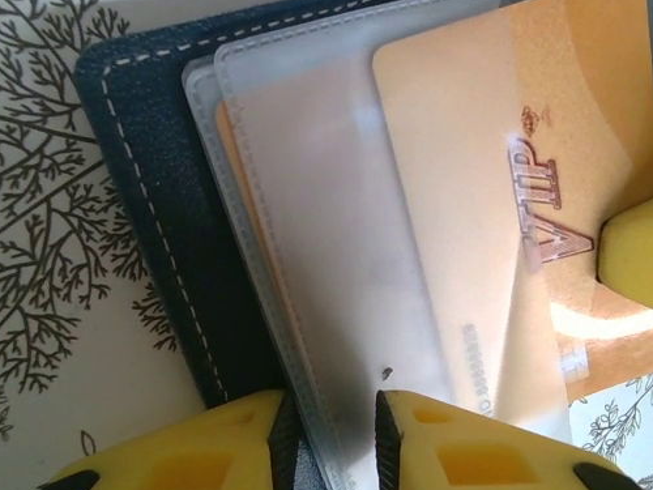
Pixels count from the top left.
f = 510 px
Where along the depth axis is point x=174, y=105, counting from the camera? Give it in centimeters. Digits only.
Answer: 7.4
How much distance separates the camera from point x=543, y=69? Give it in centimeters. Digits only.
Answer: 9.0
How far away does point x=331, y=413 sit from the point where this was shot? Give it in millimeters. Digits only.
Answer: 92
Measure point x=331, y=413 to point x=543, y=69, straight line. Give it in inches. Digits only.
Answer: 2.9
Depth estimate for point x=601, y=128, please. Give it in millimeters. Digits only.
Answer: 96
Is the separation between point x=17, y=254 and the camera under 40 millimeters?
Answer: No.
